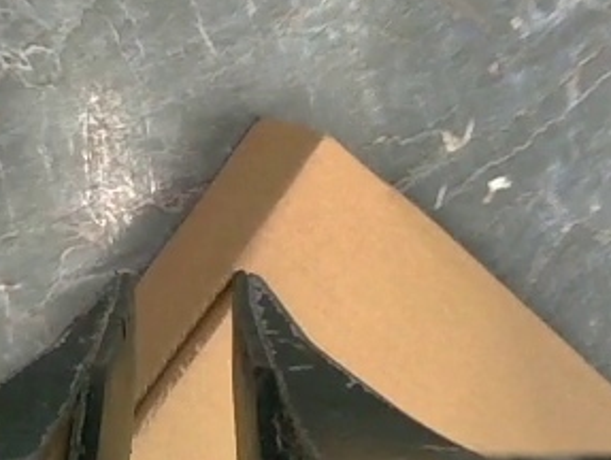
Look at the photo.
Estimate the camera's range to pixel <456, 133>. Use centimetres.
26.6 centimetres
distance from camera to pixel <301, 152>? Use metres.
0.207 metres
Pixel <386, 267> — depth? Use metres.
0.224 metres
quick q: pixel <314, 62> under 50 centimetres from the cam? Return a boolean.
true
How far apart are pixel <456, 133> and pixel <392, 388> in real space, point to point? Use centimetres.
8.3 centimetres
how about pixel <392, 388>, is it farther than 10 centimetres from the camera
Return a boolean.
true
